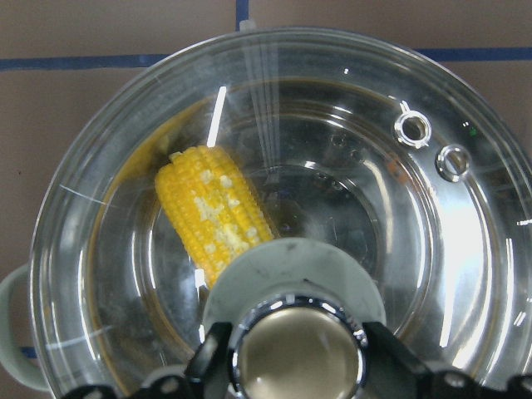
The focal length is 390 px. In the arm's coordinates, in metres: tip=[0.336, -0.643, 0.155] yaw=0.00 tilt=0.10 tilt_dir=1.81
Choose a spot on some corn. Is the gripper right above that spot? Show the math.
Corn: at (211, 208)
Spot straight below the gripper: (296, 338)
Gap right in the image ≈ -0.043 m
Gap up in the image ≈ 0.053 m
Image right, in the arm's axes = (cos(yaw), sin(yaw)) = (cos(0.00), sin(0.00)) = (1.000, 0.000)
Image up, in the arm's axes = (-sin(yaw), cos(yaw)) = (0.000, 1.000)
Move = gap right · image right + gap up · image up = -0.043 · (1.000, 0.000) + 0.053 · (0.000, 1.000) = (-0.043, 0.053) m
Target = tip + move = (0.336, -0.643) + (-0.043, 0.053) = (0.293, -0.590) m
Length of the move = √((-0.043)² + 0.053²) = 0.068 m
Lined up (within 0.02 m)? 0.068 ≥ 0.02, so no
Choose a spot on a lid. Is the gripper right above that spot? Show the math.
Lid: at (366, 151)
Spot straight below the gripper: (296, 338)
Gap right in the image ≈ 0.051 m
Gap up in the image ≈ 0.086 m
Image right, in the arm's axes = (cos(yaw), sin(yaw)) = (cos(0.00), sin(0.00)) = (1.000, 0.000)
Image up, in the arm's axes = (-sin(yaw), cos(yaw)) = (0.000, 1.000)
Move = gap right · image right + gap up · image up = 0.051 · (1.000, 0.000) + 0.086 · (0.000, 1.000) = (0.051, 0.086) m
Target = tip + move = (0.336, -0.643) + (0.051, 0.086) = (0.387, -0.557) m
Length of the move = √(0.051² + 0.086²) = 0.100 m
Lined up (within 0.02 m)? 0.100 ≥ 0.02, so no
